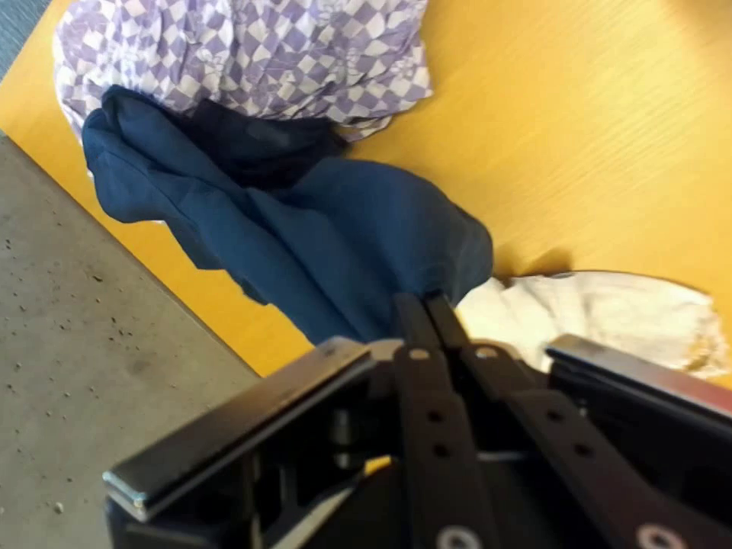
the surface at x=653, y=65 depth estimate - 45.2 cm
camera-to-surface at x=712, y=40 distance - 43.8 cm
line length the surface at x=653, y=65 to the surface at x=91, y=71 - 46.9 cm
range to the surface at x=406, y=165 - 52.1 cm
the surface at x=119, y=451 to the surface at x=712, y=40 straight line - 59.3 cm
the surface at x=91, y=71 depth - 48.3 cm
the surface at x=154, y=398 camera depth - 55.7 cm
